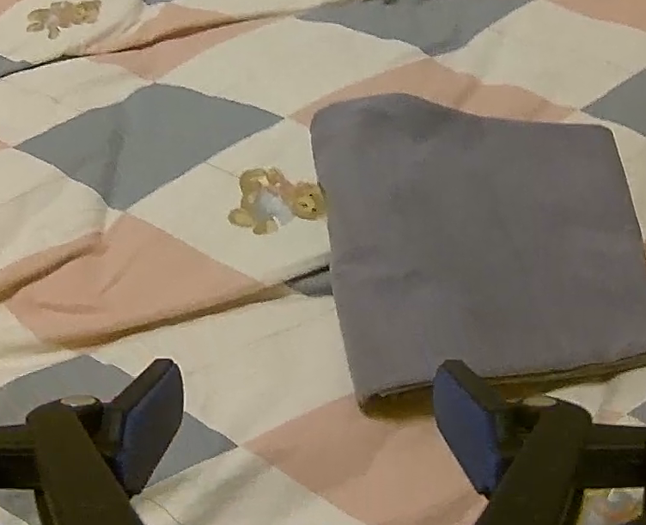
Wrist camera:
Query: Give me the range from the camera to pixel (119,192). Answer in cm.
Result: Approximately 48.2 cm.
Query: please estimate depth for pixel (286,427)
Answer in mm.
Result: Maybe 378 mm.
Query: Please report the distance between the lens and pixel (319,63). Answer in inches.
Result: Looks like 20.7 in.
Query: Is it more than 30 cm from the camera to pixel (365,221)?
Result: Yep.
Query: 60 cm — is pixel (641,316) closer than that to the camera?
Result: Yep.
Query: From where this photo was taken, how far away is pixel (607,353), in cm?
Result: Roughly 37.7 cm from the viewpoint.
